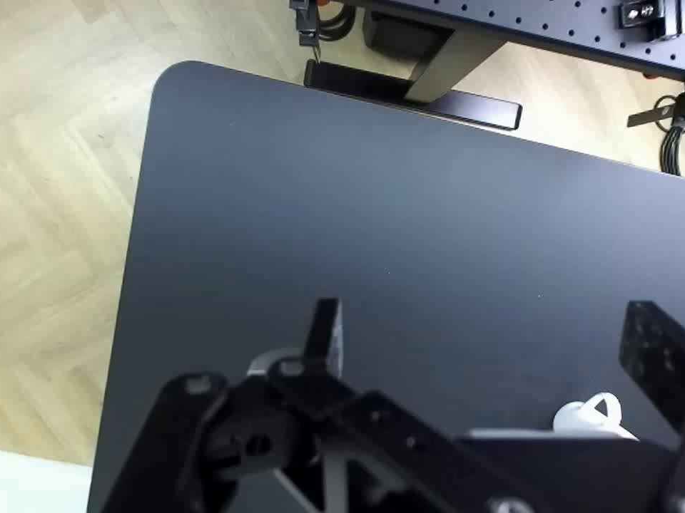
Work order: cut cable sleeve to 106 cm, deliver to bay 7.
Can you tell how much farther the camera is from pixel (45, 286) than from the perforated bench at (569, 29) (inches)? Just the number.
38.4
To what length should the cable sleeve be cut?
The cable sleeve should be cut to 106 cm.
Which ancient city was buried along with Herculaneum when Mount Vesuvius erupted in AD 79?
Pompeii
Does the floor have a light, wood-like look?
Yes, it does.
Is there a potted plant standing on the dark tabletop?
No, there is no potted plant in the photo.
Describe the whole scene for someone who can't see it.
A robot's gripper, dark and blurry, reaches over a mostly empty dark table with a rounded corner. A white object with a looped handle sits near the gripper, partly hidden. Beyond the table are a pale herringbone floor, some black cables and a dark surface full of small holes.
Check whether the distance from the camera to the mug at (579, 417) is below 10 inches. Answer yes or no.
no
